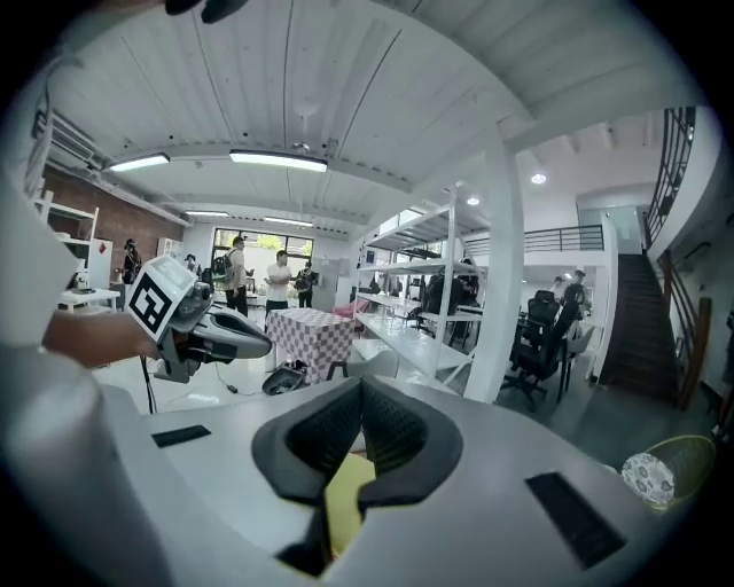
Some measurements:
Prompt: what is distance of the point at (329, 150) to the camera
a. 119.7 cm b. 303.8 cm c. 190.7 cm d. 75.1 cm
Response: c.

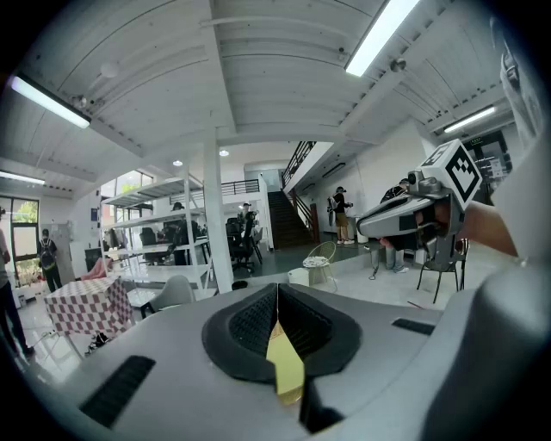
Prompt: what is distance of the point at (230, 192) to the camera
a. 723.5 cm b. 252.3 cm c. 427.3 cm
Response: a.

